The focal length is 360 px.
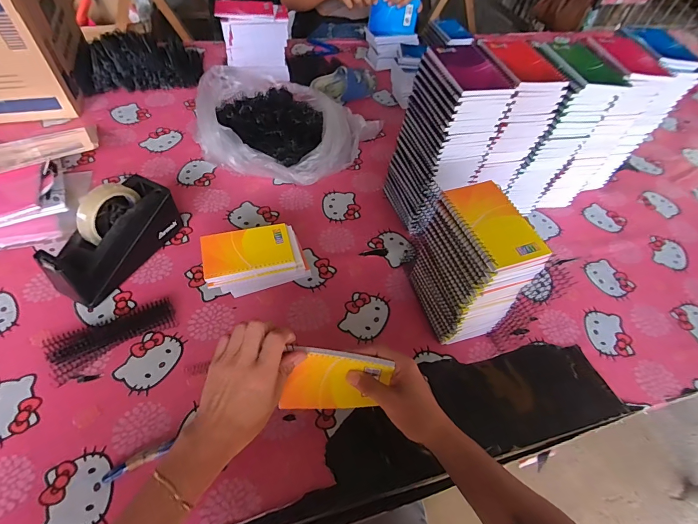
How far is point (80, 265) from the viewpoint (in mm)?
535

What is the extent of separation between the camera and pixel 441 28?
1154 millimetres

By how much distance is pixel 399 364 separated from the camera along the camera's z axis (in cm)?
41.2

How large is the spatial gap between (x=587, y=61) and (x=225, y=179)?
67.9 centimetres

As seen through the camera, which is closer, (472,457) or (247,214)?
(472,457)

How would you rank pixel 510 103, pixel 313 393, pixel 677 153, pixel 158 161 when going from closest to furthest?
pixel 313 393
pixel 510 103
pixel 158 161
pixel 677 153

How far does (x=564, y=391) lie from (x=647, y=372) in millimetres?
162

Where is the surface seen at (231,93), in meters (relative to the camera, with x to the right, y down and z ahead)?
(-0.275, -0.393, 0.852)

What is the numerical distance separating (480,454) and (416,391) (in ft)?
0.316

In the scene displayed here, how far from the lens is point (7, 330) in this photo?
1.738ft

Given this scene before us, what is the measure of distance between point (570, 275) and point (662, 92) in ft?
1.104

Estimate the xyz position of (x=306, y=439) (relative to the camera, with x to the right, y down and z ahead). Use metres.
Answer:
(-0.055, 0.232, 0.478)

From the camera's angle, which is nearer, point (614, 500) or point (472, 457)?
point (472, 457)

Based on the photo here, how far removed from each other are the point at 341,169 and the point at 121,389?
0.562 metres

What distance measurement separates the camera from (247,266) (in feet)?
1.772

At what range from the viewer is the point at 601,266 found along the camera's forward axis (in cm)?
71.7

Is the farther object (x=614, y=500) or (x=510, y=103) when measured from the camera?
(x=614, y=500)

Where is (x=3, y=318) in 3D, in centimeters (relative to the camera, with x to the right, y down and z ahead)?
(-51.1, 8.4, 53.9)

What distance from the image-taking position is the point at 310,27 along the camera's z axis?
1284mm

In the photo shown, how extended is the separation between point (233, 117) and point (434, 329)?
23.26 inches

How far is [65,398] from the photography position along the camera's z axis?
1.572 feet

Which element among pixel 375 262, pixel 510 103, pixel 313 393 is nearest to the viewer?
pixel 313 393

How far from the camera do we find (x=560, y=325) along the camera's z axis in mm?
621
